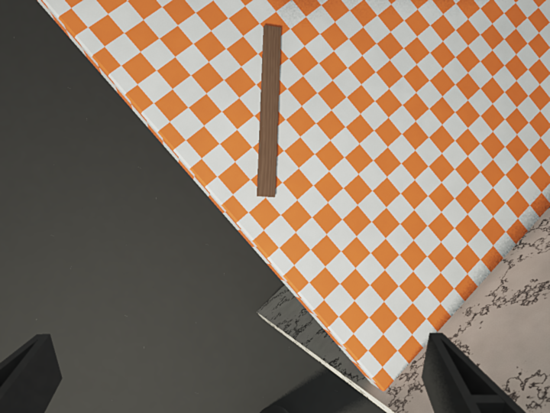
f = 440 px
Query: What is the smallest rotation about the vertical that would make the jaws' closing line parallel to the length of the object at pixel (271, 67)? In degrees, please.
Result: 88 degrees.
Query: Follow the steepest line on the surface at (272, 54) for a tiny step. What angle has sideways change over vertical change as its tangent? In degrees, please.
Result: 90 degrees.
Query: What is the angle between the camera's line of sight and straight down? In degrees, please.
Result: 14 degrees.
